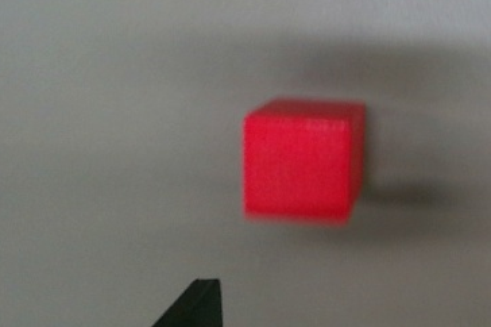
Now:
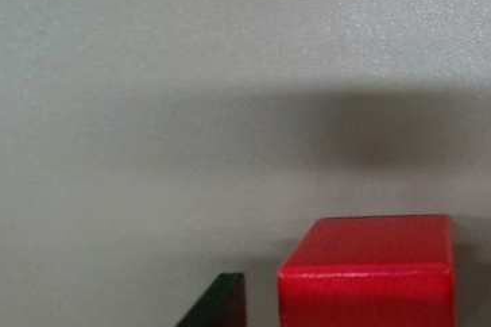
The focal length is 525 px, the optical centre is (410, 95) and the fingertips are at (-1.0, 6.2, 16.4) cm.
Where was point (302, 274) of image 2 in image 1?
[257, 120]
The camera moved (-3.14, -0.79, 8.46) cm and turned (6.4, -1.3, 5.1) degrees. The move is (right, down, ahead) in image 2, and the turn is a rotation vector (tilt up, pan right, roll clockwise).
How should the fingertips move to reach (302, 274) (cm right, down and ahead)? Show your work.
In image 1: (257, 120)
Lens distortion: small
Without the rotation = (257, 120) rotated by (-6.4, 1.3, -5.1) degrees = (273, 192)
Shift in y = 192 - 274 = -82 px
Pixels from centre = 192 - 95 = 97 px
Depth = (focal length * move down - pixels from centre * move ahead) / shift = (525 * (-0.79) - 97 * 8.46) / (-82) = (-414.75 - 820.62) / (-82) = -1235.37 / (-82) = 15.1 cm
Right of the camera = (x - centre x) * depth / focal length = (302 - 410) * 15.1 / 525 = -3.1 cm
Down from the camera = (y - centre y) * depth / focal length = (274 - 95) * 15.1 / 525 = 5.1 cm
Offset = (right, down, depth) - fingertips = (-3.1, 5.1, 15.1) - (-1.0, 6.2, 16.4) = (-2.1, -1.1, -1.3) cm
If I closed now, would that point be between the fingertips? maybe
